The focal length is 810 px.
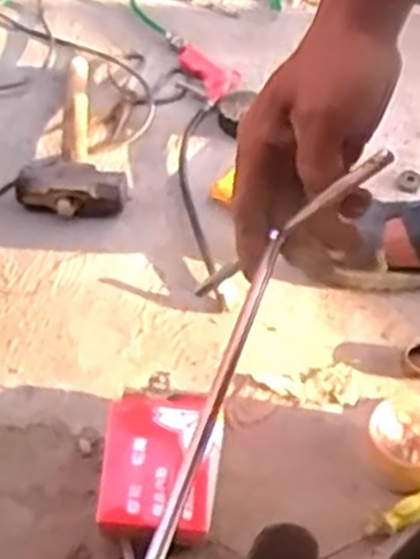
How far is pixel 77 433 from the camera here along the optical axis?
2.984ft

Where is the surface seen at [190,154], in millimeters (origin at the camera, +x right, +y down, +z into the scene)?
(-28, -177, 1141)

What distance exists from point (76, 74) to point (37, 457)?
23.71 inches

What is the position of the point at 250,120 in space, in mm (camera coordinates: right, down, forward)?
(23, -90, 458)

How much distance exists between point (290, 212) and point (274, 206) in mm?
11

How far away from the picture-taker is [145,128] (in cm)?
116.5

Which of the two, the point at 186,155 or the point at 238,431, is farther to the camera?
the point at 186,155

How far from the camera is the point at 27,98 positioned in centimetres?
118.5

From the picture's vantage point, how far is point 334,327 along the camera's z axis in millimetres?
994

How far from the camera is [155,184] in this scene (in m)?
1.11

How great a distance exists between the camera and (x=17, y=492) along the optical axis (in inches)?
34.10

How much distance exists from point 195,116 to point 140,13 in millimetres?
317

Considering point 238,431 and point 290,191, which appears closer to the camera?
point 290,191

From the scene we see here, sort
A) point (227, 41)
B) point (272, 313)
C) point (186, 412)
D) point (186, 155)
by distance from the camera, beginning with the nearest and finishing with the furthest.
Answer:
point (186, 412) → point (272, 313) → point (186, 155) → point (227, 41)

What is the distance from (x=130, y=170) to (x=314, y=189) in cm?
69.7

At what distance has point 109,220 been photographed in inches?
41.92

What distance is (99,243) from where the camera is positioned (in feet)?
3.43

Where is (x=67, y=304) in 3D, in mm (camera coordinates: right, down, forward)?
(-177, 31, 996)

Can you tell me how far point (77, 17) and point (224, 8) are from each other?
0.861 ft

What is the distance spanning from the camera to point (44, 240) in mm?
1051

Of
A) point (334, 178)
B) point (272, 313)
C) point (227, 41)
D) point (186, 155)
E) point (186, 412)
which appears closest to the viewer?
point (334, 178)

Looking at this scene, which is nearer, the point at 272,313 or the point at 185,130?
the point at 272,313

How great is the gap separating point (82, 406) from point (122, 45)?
0.63 meters
